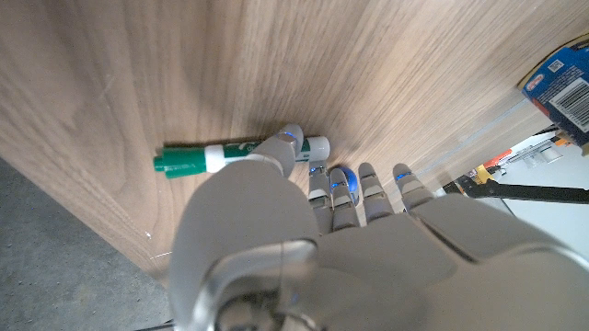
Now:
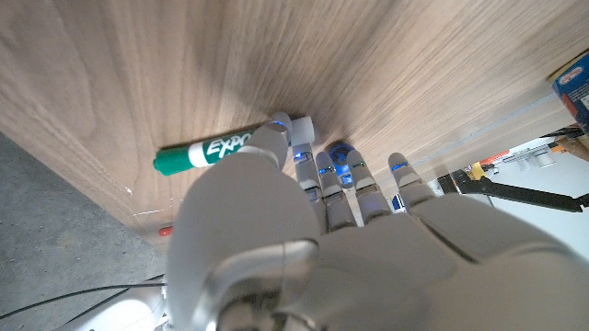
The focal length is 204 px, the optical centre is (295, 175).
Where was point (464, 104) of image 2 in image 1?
[446, 118]
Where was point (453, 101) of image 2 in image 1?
[435, 117]
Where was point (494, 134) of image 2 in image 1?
[485, 139]
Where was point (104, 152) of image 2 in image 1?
[130, 202]
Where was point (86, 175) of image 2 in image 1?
[113, 224]
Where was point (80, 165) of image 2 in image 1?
[109, 216]
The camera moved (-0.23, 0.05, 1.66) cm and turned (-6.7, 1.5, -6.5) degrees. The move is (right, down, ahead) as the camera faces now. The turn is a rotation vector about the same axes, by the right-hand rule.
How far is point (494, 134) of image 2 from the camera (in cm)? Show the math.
Match in image 1: (485, 139)
Lens distortion: small
Without the rotation = (485, 139) rotated by (6.7, -1.5, 6.5) degrees = (483, 137)
Disparity in x = 483 - 494 = -11 px
Pixels from centre = 483 - 295 = 188 px
Depth = (focal length · move right - pixels from centre · move ahead) / disparity = (204 · (-0.23) - 188 · 1.66) / (-11) = (-46.92 - 312.08) / (-11) = -359 / (-11) = 32.6 cm
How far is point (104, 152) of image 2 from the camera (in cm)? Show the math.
Match in image 1: (130, 202)
Lens distortion: small
Without the rotation = (130, 202) rotated by (6.7, -1.5, 6.5) degrees = (121, 159)
Disparity in x = 121 - 104 = 17 px
Pixels from centre = 121 - 295 = -174 px
Depth = (focal length · move right - pixels from centre · move ahead) / disparity = (204 · (-0.23) - (-174) · 1.66) / 17 = (-46.92 - (-288.84)) / 17 = 241.92 / 17 = 14.2 cm
